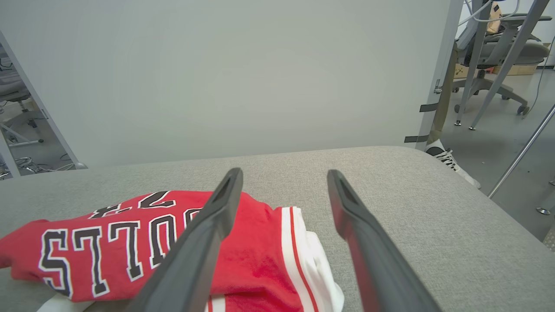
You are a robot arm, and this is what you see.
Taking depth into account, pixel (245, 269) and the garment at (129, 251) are 4.1 inches apart.
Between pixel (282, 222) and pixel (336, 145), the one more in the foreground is pixel (282, 222).
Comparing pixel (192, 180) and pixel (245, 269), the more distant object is pixel (192, 180).
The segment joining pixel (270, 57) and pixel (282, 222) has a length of 17.3 inches.
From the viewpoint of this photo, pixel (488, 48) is 49.7 inches away.
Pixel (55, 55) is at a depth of 22.5 inches.
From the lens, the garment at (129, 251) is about 7.2 inches away.
